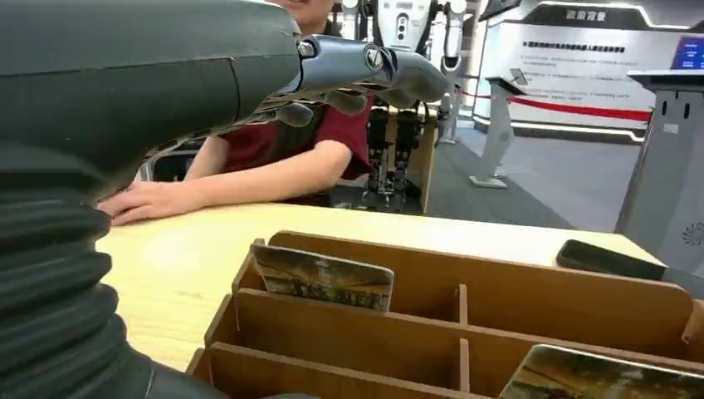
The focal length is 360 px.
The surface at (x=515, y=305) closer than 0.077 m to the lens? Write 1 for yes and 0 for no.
0
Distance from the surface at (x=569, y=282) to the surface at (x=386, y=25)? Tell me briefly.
Straight line: 1.781 m.
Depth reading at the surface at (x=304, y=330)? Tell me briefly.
About 0.159 m.
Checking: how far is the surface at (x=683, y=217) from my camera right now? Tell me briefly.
Around 1.152 m.
